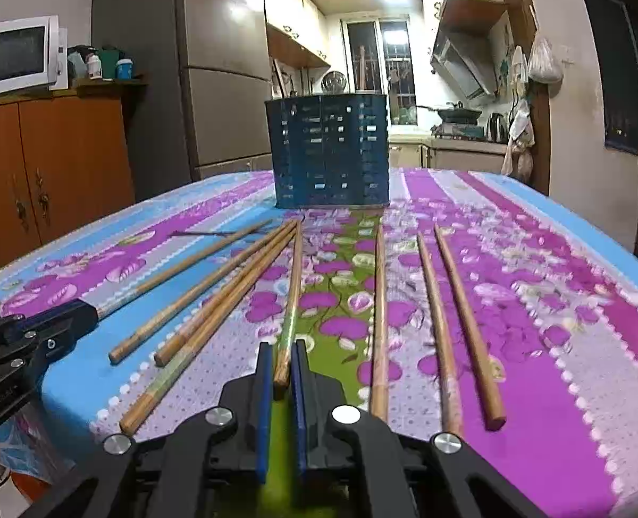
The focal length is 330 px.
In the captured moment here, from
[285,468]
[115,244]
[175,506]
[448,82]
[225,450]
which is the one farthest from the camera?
[448,82]

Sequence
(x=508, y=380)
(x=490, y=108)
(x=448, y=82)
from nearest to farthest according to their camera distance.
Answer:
(x=508, y=380) → (x=490, y=108) → (x=448, y=82)

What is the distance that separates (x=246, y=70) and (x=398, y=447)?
1.392m

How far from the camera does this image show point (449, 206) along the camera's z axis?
15.43 inches

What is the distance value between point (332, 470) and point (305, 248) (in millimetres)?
216

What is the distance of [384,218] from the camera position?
345 millimetres

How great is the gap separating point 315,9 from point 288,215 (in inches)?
133.51

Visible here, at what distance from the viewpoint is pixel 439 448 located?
0.214 feet

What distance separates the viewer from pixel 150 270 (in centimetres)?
24.6

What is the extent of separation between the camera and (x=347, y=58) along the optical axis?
10.489 ft

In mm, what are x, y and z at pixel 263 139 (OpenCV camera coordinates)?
(-228, -513, 1322)

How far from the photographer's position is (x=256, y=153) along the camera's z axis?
4.202 ft

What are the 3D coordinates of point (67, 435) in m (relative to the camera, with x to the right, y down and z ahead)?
(-0.111, 0.080, 0.098)

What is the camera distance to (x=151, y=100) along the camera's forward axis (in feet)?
3.123

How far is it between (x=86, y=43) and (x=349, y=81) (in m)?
2.945

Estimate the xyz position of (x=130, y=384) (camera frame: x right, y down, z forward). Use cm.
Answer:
(-8.4, 5.6, 12.1)

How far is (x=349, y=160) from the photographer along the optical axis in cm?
36.9

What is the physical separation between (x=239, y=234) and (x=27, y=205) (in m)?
0.768

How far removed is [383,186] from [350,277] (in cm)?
20.9

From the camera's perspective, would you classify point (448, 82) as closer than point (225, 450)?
No

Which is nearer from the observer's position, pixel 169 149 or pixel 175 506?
pixel 175 506

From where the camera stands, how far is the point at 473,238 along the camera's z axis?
0.276 metres

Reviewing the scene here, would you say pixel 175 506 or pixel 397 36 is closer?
pixel 175 506
